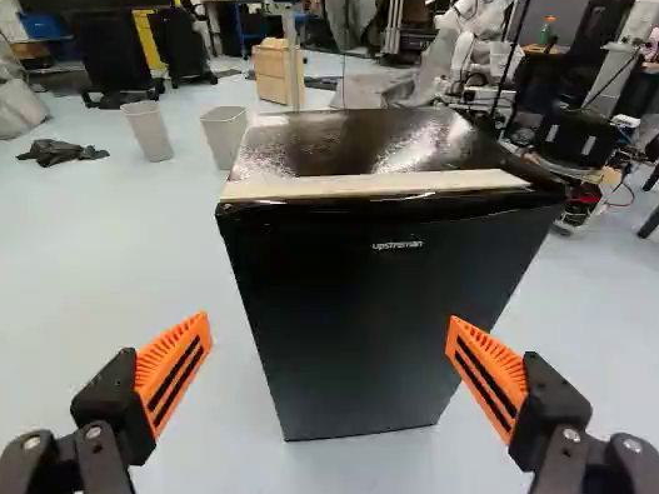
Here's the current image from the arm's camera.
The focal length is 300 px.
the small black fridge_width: 0.46 m
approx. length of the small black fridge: 0.87 m
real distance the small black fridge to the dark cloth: 3.13 m
